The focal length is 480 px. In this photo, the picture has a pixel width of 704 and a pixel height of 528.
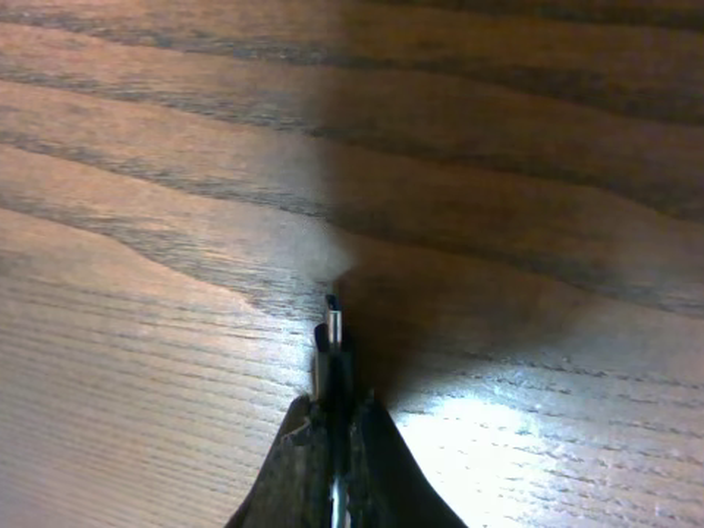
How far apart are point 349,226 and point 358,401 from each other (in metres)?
0.03

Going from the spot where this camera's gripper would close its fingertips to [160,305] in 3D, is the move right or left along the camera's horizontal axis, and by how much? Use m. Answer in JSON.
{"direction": "left", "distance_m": 0.035}

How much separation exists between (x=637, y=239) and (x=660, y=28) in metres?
0.03

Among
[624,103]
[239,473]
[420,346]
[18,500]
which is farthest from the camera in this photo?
[18,500]

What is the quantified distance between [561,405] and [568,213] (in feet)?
0.12

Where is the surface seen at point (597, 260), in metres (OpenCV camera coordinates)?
(0.037, -0.001, 0.074)

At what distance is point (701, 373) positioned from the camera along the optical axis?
77 millimetres

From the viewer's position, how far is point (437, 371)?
0.294ft

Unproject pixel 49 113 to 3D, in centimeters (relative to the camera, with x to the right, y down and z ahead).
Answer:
(-5.7, -2.8, 8.5)

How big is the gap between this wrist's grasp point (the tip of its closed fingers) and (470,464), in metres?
0.03

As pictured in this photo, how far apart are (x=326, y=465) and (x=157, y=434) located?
0.227 feet

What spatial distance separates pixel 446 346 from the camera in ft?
0.28

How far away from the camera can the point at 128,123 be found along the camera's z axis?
0.270ft

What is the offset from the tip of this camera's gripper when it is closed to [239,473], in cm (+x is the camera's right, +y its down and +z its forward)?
(-2.2, 1.8, 2.3)

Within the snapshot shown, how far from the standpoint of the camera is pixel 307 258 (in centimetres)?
8.6

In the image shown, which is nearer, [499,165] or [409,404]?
[499,165]

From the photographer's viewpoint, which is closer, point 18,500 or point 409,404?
point 409,404

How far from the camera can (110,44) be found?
0.08 meters

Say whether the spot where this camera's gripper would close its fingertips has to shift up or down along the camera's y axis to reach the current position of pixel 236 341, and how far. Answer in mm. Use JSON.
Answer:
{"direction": "up", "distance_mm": 18}

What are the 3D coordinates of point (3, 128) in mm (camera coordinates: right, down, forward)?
(-69, -27, 90)

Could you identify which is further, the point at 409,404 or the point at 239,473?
the point at 239,473

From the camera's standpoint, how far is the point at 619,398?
0.08 m

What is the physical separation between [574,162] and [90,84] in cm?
8.0

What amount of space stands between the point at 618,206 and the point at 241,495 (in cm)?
10.8

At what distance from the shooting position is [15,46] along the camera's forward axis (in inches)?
3.19

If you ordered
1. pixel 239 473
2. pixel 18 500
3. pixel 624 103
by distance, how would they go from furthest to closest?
pixel 18 500 → pixel 239 473 → pixel 624 103

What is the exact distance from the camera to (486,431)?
0.09 metres
